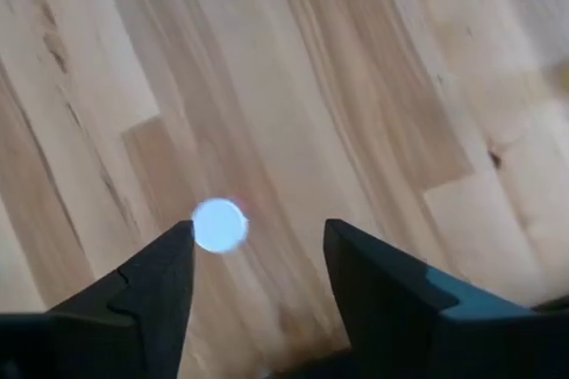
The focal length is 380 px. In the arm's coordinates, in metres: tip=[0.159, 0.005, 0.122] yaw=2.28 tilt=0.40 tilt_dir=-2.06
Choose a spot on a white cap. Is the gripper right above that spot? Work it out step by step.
White cap: pixel (220, 222)
Spot straight below the gripper: (278, 201)
Error right in the picture ≈ -0.026 m
Error up in the picture ≈ -0.006 m
Picture right, in the arm's axes = (cos(yaw), sin(yaw)) = (cos(2.28), sin(2.28)) = (-0.651, 0.759)
Picture up, in the arm's axes = (-sin(yaw), cos(yaw)) = (-0.759, -0.651)
Move = error right × picture right + error up × picture up = -0.026 × (-0.651, 0.759) + (-0.006) × (-0.759, -0.651) = (0.021, -0.016) m
Goal = tip + move = (0.159, 0.005) + (0.021, -0.016) = (0.180, -0.011) m
Length of the move = √(0.021² + (-0.016)²) = 0.026 m
Lined up (within 0.02 m)? 0.026 ≥ 0.02, so no
